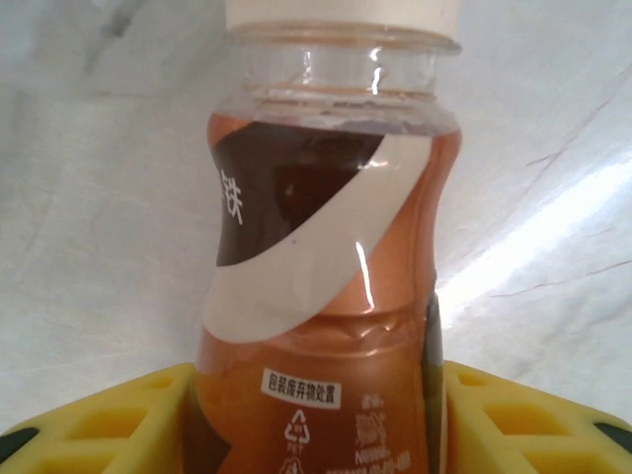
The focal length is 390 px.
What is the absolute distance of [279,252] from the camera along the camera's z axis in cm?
6.1

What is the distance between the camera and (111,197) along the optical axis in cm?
11.7

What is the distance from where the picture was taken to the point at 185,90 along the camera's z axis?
10.7cm

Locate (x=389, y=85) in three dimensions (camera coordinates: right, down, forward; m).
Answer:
(0.014, -0.026, 0.067)

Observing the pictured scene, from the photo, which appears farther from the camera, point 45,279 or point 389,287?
point 45,279

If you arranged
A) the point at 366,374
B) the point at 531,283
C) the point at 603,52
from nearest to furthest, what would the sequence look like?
1. the point at 366,374
2. the point at 603,52
3. the point at 531,283

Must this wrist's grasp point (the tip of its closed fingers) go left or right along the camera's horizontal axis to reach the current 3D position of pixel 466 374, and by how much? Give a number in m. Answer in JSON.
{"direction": "right", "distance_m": 0.033}

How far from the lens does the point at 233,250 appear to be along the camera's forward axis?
67 millimetres

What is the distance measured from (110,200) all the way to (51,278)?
1.42 inches

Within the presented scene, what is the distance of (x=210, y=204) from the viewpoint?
0.383ft

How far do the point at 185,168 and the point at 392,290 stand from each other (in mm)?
78

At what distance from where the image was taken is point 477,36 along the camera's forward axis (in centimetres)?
10.0

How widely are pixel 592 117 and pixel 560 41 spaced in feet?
0.072

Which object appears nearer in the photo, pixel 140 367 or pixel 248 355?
pixel 248 355

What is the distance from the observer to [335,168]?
0.057 metres

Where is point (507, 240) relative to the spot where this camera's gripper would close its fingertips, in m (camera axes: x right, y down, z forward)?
(0.058, -0.035, 0.023)

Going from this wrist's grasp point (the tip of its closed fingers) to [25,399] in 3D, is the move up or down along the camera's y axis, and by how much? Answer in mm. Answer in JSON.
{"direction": "down", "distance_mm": 25}

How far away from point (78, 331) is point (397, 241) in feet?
0.401

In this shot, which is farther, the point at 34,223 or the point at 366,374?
the point at 34,223

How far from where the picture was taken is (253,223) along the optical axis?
2.48 inches

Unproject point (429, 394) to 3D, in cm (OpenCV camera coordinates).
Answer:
(2.1, 2.8, 6.8)

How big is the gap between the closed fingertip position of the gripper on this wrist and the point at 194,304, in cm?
5.4

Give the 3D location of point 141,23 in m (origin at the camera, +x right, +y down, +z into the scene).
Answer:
(-0.045, -0.057, 0.102)

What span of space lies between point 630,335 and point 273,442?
126mm

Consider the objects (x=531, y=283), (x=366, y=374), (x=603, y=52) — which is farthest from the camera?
(x=531, y=283)

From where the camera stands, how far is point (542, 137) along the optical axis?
4.20 inches

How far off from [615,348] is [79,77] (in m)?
0.184
